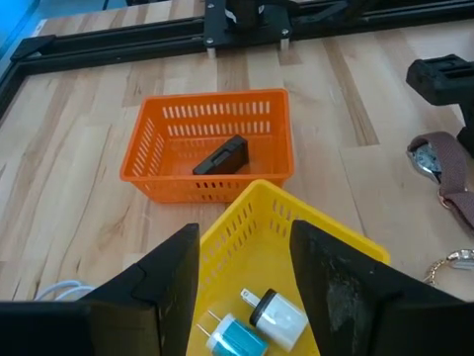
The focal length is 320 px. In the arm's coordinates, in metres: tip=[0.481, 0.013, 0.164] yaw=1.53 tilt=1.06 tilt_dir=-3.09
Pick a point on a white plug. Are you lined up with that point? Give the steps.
White plug: pixel (275, 315)
Going straight down, the gripper lands at: (268, 341)
Offset right in the image ≈ 0.006 m
Offset up in the image ≈ 0.016 m
Image right, in the arm's axes = (cos(yaw), sin(yaw)) = (cos(1.53), sin(1.53)) = (0.041, 0.999)
Image up, in the arm's axes = (-sin(yaw), cos(yaw)) = (-0.999, 0.041)
Move = offset right × image right + offset up × image up = 0.006 × (0.041, 0.999) + 0.016 × (-0.999, 0.041) = (-0.016, 0.007) m
Target = tip + move = (0.481, 0.013) + (-0.016, 0.007) = (0.465, 0.020) m
Distance to move = √((-0.016)² + 0.007²) = 0.017 m
Lined up (within 0.02 m)? 0.017 < 0.02, so yes
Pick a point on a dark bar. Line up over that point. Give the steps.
Dark bar: pixel (222, 156)
Going straight down, the gripper lands at: (268, 341)
Offset right in the image ≈ -0.030 m
Offset up in the image ≈ 0.169 m
Image right, in the arm's axes = (cos(yaw), sin(yaw)) = (cos(1.53), sin(1.53)) = (0.041, 0.999)
Image up, in the arm's axes = (-sin(yaw), cos(yaw)) = (-0.999, 0.041)
Move = offset right × image right + offset up × image up = -0.030 × (0.041, 0.999) + 0.169 × (-0.999, 0.041) = (-0.170, -0.023) m
Target = tip + move = (0.481, 0.013) + (-0.170, -0.023) = (0.311, -0.010) m
Distance to move = √((-0.170)² + (-0.023)²) = 0.172 m
Lined up to begin with (within 0.02 m)? 0.172 ≥ 0.02, so no
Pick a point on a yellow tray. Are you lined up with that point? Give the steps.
Yellow tray: pixel (267, 222)
Going straight down, the gripper lands at: (268, 341)
Offset right in the image ≈ 0.007 m
Offset up in the image ≈ 0.099 m
Image right, in the arm's axes = (cos(yaw), sin(yaw)) = (cos(1.53), sin(1.53)) = (0.041, 0.999)
Image up, in the arm's axes = (-sin(yaw), cos(yaw)) = (-0.999, 0.041)
Move = offset right × image right + offset up × image up = 0.007 × (0.041, 0.999) + 0.099 × (-0.999, 0.041) = (-0.099, 0.011) m
Target = tip + move = (0.481, 0.013) + (-0.099, 0.011) = (0.382, 0.024) m
Distance to move = √((-0.099)² + 0.011²) = 0.100 m
Lined up (within 0.02 m)? 0.100 ≥ 0.02, so no
